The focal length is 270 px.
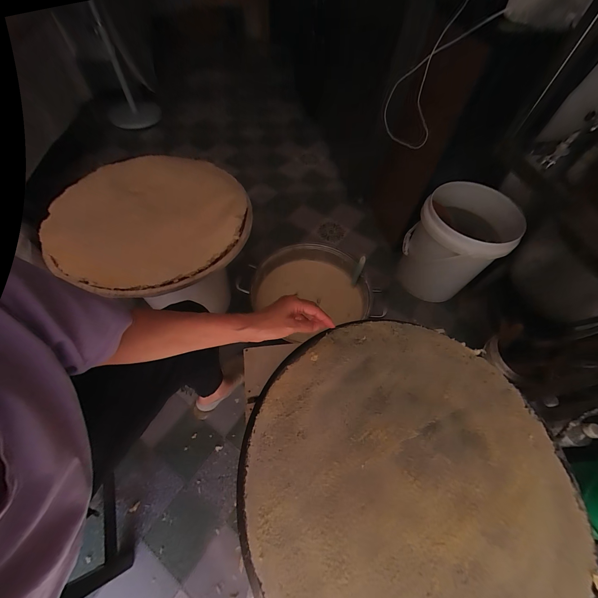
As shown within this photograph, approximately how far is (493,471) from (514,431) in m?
0.077

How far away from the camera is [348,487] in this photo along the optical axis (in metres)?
0.376

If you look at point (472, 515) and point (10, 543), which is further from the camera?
point (472, 515)

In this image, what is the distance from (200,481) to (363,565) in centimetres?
55.2

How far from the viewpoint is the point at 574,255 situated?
2.252 feet

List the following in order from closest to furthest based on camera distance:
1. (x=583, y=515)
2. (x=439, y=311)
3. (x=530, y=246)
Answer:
(x=583, y=515) → (x=530, y=246) → (x=439, y=311)

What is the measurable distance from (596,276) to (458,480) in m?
0.616

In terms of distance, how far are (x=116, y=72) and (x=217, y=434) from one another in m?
1.941

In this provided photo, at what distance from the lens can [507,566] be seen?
0.343m

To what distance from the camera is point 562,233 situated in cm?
72.1

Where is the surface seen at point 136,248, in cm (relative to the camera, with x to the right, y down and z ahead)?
(-40.8, -12.7, 67.9)

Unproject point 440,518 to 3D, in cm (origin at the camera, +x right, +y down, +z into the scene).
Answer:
(18.9, 29.5, 36.3)

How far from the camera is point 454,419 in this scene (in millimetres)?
431

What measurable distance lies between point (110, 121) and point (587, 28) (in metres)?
1.879

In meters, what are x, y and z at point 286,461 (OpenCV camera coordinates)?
(-0.018, 0.236, 0.393)

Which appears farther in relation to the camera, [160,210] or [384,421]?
[160,210]

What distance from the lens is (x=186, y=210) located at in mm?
727

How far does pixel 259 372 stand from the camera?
655 millimetres

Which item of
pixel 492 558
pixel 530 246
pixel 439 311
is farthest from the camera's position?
pixel 439 311

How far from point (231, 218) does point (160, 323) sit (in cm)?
35.2

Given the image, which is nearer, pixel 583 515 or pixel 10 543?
pixel 10 543

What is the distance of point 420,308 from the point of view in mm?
1068

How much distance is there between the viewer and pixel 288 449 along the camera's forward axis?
0.402 meters
